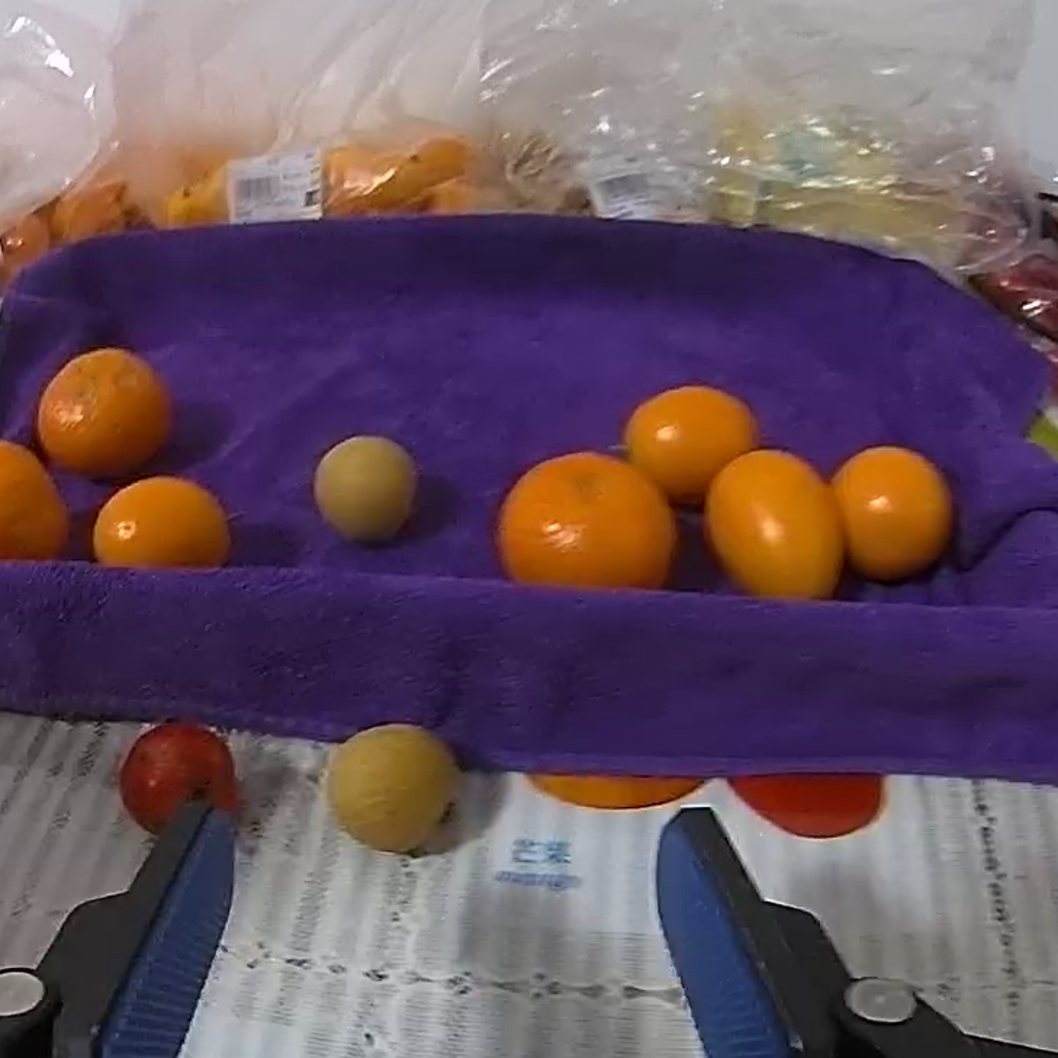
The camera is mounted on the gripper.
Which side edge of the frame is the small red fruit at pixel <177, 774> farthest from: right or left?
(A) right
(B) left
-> A
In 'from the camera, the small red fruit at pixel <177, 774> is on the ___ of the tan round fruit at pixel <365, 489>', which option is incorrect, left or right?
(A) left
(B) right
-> B
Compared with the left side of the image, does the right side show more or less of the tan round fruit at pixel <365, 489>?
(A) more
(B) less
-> B
